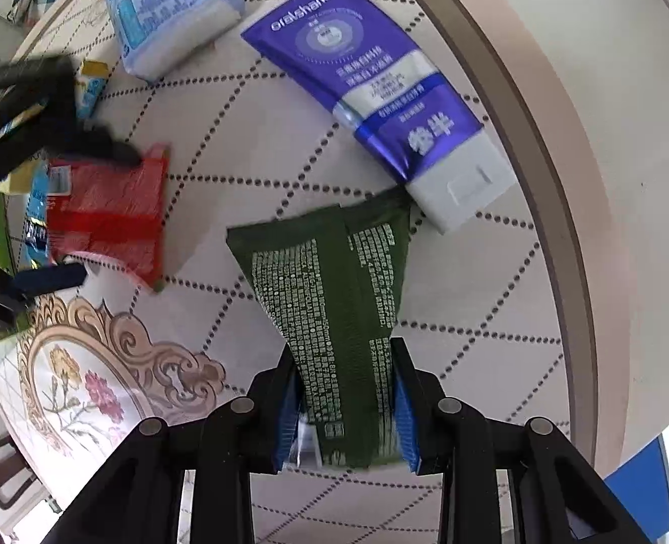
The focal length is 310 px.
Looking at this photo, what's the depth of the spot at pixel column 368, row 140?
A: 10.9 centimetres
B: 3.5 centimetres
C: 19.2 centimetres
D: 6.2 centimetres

A

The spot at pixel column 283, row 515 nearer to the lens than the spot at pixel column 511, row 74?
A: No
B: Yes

A

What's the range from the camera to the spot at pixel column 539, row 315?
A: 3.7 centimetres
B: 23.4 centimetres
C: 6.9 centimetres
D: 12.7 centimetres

D

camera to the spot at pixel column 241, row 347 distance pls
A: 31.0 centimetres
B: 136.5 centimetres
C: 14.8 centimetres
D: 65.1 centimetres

C

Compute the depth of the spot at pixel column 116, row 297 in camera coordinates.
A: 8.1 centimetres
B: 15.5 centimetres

B

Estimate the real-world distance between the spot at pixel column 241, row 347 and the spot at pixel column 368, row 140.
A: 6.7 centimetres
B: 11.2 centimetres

B

